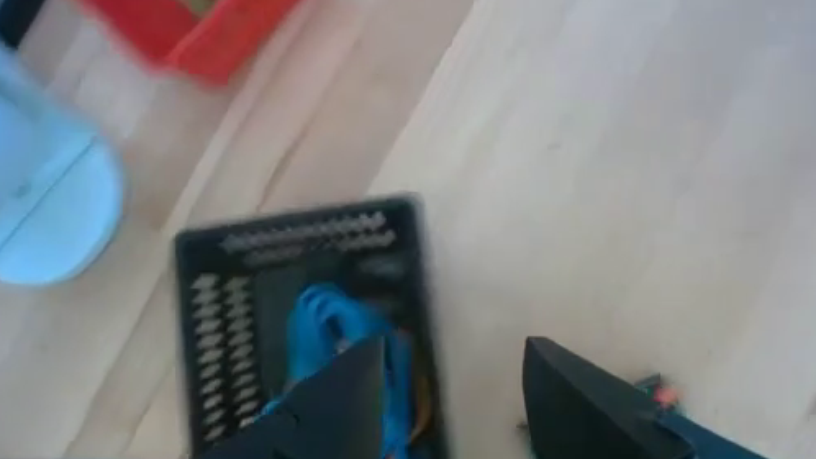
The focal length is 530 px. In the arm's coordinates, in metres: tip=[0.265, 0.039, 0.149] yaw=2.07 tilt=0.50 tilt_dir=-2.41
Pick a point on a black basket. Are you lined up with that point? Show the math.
Black basket: pixel (349, 246)
Where the gripper would land: (465, 351)
Offset right in the picture ≈ -0.056 m
Offset up in the picture ≈ 0.052 m
Picture right, in the arm's axes = (cos(yaw), sin(yaw)) = (cos(2.07), sin(2.07)) = (-0.479, 0.878)
Picture up, in the arm's axes = (-sin(yaw), cos(yaw)) = (-0.878, -0.479)
Move = offset right · picture right + offset up · picture up = -0.056 · (-0.479, 0.878) + 0.052 · (-0.878, -0.479) = (-0.019, -0.074) m
Target = tip + move = (0.265, 0.039) + (-0.019, -0.074) = (0.246, -0.035) m
Distance to move = √((-0.019)² + (-0.074)²) = 0.076 m
Lined up (within 0.02 m)? 0.076 ≥ 0.02, so no
